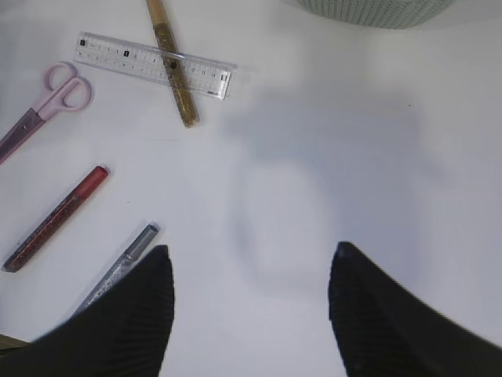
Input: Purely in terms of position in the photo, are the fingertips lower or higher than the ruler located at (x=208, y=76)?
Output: lower
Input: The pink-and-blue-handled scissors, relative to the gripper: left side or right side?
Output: left
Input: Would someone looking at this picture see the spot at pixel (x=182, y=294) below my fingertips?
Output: yes
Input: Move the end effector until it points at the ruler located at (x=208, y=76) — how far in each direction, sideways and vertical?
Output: 1.3 inches left, 0.4 inches up
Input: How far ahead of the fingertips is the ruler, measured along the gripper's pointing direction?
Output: 9.9 inches
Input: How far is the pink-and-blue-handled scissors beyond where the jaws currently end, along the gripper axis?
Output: 10.6 inches
